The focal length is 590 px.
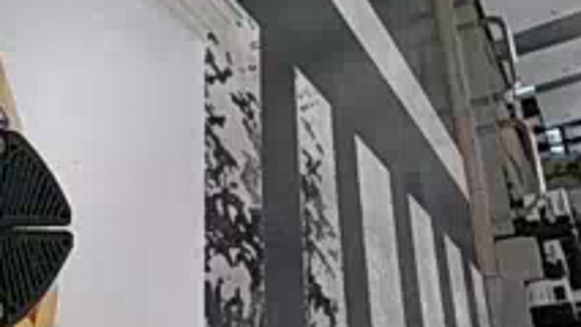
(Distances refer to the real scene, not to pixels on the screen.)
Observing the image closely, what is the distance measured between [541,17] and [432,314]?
8.502 m

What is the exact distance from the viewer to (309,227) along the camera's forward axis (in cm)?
255.6

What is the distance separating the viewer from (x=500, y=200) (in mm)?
7187

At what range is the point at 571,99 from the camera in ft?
38.494

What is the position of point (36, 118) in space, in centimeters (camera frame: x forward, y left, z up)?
(36.5, 15.9, 2.8)

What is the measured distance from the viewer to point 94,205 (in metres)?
0.388

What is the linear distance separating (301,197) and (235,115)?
53.6cm

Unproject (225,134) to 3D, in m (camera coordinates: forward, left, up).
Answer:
(2.108, 0.235, 0.097)

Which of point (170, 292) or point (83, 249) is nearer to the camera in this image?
point (83, 249)

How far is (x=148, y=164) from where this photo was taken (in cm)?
45.1

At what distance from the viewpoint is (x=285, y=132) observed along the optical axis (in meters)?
2.589

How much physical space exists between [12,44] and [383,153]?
358.4cm

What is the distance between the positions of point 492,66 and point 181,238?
9124mm

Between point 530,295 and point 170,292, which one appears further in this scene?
point 530,295

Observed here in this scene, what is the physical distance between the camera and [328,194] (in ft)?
9.332

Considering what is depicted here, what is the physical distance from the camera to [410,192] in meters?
4.262

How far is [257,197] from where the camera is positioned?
221.3 cm

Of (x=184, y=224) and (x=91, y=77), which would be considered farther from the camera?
(x=184, y=224)

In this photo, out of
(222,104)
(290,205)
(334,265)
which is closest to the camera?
(222,104)

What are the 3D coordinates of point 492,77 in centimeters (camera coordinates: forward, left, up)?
(874.0, -284.2, 119.2)

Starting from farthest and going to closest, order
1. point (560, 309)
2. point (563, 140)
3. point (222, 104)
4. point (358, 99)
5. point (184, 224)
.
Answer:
point (563, 140) → point (560, 309) → point (358, 99) → point (222, 104) → point (184, 224)

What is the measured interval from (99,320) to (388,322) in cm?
298.5

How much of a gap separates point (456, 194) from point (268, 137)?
3.814 m
